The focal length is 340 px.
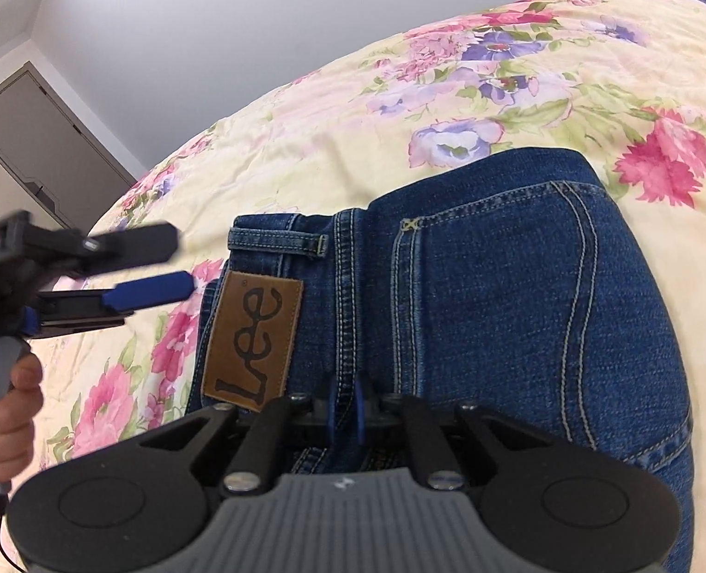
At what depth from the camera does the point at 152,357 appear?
0.926ft

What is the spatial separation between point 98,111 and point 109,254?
124.16 inches

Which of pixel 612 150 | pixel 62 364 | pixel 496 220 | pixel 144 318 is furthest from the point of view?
pixel 62 364

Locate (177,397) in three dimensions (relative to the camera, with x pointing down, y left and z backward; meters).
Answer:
(0.087, 0.140, -0.241)

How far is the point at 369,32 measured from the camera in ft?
4.487

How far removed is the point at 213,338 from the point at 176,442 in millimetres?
120

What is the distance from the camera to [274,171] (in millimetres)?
382

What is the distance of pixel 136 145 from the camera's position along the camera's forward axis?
7.618 ft

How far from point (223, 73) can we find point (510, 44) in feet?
6.511

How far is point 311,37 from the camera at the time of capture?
1.455 meters

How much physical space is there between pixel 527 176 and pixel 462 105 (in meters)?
0.162

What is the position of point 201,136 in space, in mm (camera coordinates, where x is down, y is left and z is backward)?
(-421, 419, -839)

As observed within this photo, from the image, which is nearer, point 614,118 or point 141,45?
point 614,118

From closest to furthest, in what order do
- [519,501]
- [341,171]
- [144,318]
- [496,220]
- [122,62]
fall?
[519,501], [496,220], [341,171], [144,318], [122,62]

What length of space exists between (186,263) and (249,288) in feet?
0.719

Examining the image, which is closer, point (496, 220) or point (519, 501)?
point (519, 501)

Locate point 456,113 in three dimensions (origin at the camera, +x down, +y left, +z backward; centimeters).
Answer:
(-15.1, -9.1, -26.8)

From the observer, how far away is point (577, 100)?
200 mm

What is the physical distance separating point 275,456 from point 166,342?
0.893ft

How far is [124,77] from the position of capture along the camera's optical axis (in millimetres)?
1770

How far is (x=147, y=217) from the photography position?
57.0cm

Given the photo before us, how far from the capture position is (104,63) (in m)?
1.646
